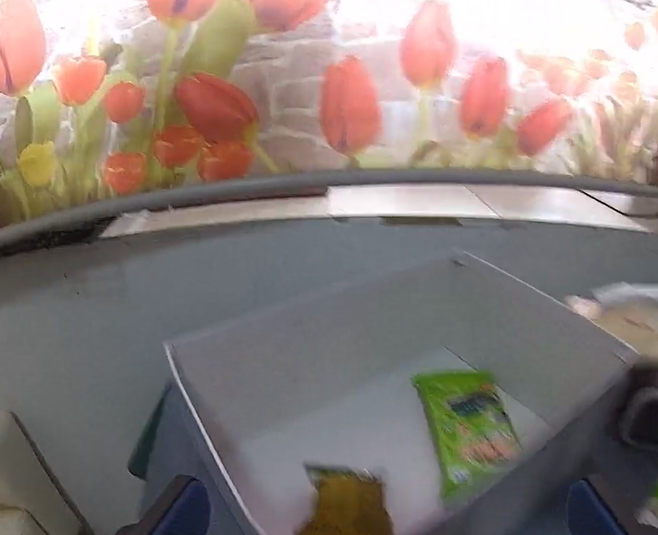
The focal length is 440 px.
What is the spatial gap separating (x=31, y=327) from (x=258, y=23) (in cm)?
48.1

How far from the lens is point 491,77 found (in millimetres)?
413

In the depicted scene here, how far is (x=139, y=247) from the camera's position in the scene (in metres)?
0.483

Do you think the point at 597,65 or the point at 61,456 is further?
the point at 61,456

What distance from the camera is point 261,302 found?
52.0 centimetres

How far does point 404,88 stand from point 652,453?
43.6 centimetres

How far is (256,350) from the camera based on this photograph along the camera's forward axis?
12.97 inches

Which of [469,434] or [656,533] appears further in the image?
[469,434]

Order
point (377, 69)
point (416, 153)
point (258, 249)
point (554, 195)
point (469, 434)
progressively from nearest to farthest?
point (469, 434), point (377, 69), point (416, 153), point (258, 249), point (554, 195)

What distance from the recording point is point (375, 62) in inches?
15.58

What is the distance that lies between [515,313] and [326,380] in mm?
182

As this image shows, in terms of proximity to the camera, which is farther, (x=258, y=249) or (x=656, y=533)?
(x=258, y=249)

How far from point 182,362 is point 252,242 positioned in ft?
0.704

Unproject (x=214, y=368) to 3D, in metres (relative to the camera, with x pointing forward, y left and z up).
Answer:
(0.314, 0.088, -0.072)

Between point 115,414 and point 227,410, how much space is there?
0.362 metres

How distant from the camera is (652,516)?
8.67 inches

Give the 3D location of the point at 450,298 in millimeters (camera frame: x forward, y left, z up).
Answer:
(431, -123, -30)

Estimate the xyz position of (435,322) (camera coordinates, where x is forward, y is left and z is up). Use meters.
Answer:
(0.435, -0.110, -0.056)

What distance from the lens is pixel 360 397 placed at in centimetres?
39.8

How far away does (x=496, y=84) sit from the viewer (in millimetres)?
417

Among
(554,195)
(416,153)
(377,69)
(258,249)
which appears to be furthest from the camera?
(554,195)

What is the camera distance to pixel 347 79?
0.401 meters

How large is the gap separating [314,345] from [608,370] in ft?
0.799
